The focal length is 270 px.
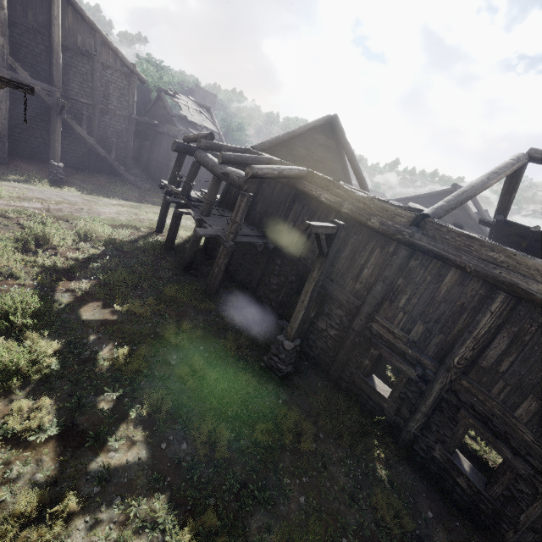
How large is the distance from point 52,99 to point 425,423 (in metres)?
24.6

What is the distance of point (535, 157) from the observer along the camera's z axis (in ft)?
29.2

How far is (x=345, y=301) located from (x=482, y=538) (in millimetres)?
5839

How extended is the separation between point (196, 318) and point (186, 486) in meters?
5.12

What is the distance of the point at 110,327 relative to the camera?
7453 millimetres

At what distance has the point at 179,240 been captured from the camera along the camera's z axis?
50.5ft

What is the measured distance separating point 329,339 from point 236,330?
319 centimetres

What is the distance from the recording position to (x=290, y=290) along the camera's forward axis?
1040 cm

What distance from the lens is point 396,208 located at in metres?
7.60

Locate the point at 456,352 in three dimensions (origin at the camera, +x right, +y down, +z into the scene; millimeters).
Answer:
(4309, 1894, 6281)

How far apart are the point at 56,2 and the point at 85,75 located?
4070 mm

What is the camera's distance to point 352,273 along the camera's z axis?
8484 millimetres

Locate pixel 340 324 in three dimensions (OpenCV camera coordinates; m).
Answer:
(2.21, 1.72, 8.68)

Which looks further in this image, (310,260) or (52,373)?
(310,260)

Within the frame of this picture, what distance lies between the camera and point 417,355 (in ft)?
22.9

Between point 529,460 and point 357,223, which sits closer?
point 529,460

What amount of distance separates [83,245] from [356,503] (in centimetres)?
1272

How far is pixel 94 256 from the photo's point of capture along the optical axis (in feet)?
35.2

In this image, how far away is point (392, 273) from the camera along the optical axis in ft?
24.5

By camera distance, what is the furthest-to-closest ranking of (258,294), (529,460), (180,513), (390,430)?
(258,294)
(390,430)
(529,460)
(180,513)

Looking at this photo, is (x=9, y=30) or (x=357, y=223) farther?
(x=9, y=30)

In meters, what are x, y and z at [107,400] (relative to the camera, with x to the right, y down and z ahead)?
(-3.48, 2.76, 5.79)

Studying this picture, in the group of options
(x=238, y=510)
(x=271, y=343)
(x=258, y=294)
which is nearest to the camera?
(x=238, y=510)
